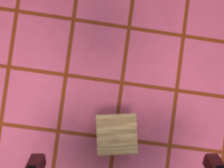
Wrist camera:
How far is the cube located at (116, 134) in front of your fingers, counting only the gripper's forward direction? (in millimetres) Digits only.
62
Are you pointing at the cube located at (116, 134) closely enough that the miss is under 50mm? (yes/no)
Yes.
